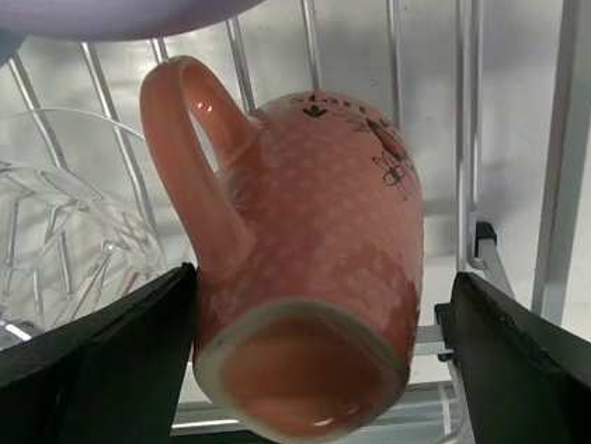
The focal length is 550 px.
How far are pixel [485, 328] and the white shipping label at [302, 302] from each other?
I can't find the white shipping label in this picture.
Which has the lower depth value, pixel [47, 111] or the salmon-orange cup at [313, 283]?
the salmon-orange cup at [313, 283]
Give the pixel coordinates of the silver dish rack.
[468, 86]
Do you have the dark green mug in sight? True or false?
false
